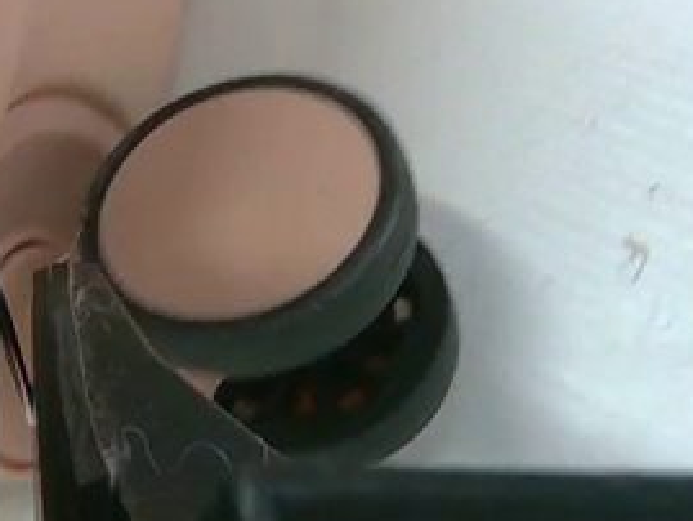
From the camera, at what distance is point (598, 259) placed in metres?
0.216

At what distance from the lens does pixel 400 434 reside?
201mm

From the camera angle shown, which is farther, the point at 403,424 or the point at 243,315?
the point at 403,424

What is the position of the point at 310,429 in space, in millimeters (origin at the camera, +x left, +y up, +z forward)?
(7, -29, 200)

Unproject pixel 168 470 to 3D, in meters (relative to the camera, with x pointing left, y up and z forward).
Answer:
(0.012, -0.015, 0.079)

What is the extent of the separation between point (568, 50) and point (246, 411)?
0.095 m

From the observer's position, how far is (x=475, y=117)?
0.761 ft

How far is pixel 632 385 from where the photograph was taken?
20.7 cm

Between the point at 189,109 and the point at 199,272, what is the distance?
0.033 m

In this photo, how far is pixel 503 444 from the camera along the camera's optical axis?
20.9cm

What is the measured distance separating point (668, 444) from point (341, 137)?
7.2cm

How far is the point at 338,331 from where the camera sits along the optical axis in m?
0.175

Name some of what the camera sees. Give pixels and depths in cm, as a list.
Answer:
- wheel [253,212]: 18.1 cm

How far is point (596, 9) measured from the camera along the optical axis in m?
0.233

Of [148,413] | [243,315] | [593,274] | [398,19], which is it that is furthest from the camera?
[398,19]

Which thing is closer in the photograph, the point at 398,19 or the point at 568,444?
the point at 568,444

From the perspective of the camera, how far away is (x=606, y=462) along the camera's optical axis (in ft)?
0.670

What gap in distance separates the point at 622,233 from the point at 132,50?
10.3cm
